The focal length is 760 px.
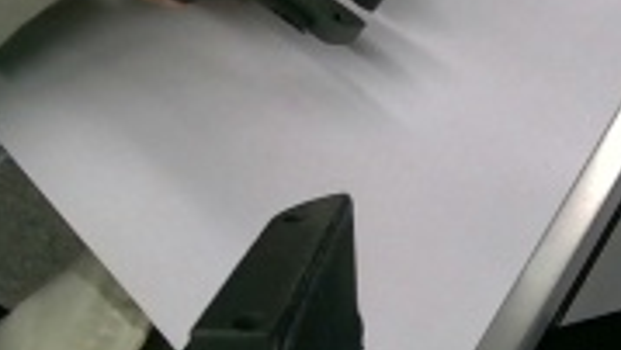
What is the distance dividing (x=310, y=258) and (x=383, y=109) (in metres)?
0.247

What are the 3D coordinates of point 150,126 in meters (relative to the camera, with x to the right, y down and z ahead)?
(-0.073, -0.023, 0.386)

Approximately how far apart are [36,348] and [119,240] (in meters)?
0.093

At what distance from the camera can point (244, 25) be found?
0.384 metres

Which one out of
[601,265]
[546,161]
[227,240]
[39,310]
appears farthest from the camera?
[39,310]

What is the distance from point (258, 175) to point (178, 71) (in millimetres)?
80

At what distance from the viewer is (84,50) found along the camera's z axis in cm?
42.9

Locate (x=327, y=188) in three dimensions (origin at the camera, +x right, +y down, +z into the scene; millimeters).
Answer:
(9, 6, 322)

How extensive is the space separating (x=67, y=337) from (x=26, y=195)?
118.5 centimetres

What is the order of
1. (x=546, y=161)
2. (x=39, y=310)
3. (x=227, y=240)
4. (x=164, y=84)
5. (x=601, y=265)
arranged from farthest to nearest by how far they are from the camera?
(x=39, y=310) > (x=164, y=84) > (x=227, y=240) > (x=546, y=161) > (x=601, y=265)

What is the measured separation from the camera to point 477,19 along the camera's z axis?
0.324 m

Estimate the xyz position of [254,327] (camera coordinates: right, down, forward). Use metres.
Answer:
(-0.005, 0.014, 0.073)

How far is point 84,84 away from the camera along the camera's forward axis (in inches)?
16.48

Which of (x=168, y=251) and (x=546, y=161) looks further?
(x=168, y=251)

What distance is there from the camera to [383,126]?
12.73 inches

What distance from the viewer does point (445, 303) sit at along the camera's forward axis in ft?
0.915

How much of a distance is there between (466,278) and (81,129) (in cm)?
22.0

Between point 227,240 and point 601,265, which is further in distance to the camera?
point 227,240

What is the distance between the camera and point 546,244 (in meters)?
0.106

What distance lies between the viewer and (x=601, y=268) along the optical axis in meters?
0.255

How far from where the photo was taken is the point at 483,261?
0.912ft

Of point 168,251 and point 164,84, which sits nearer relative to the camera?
point 168,251
